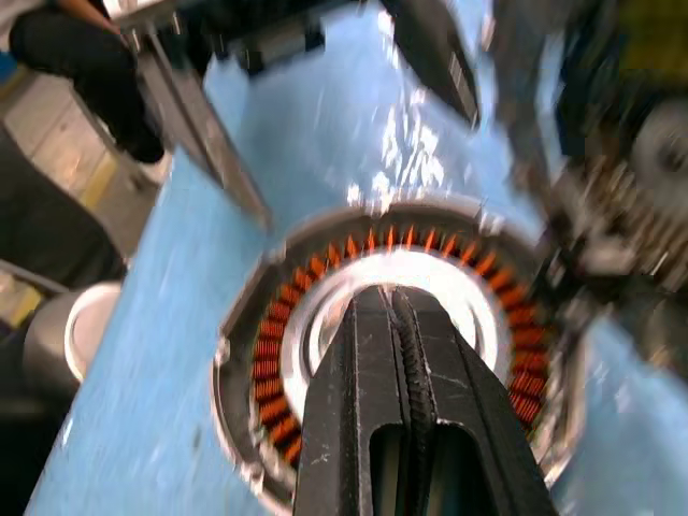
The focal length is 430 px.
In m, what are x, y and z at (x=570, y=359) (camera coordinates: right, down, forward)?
(0.052, 0.022, 0.095)

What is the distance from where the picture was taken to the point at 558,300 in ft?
0.334

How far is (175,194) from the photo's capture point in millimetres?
212

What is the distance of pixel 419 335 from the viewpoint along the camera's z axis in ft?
0.235

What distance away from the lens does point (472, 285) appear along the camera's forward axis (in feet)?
0.363

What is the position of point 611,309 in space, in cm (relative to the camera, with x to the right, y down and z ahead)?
(5.9, 1.0, 9.1)

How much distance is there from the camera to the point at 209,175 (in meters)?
0.129

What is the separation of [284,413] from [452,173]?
0.122 m

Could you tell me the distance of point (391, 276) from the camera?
0.384 ft

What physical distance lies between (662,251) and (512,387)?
4.2 cm

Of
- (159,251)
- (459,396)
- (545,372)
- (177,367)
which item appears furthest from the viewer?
(159,251)

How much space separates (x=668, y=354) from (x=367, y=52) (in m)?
0.223

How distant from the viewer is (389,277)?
0.117 metres

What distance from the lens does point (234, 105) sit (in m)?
0.245

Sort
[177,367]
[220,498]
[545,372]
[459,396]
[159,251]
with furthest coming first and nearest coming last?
[159,251] → [177,367] → [220,498] → [545,372] → [459,396]

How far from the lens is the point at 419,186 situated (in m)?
0.179

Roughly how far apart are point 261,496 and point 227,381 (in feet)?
0.094

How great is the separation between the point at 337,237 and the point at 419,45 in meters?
0.073

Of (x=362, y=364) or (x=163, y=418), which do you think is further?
(x=163, y=418)

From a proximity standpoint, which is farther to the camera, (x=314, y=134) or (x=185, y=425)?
(x=314, y=134)

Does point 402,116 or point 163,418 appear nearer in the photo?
point 163,418

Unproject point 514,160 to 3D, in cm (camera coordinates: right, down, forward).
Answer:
(4.1, -2.4, 9.9)
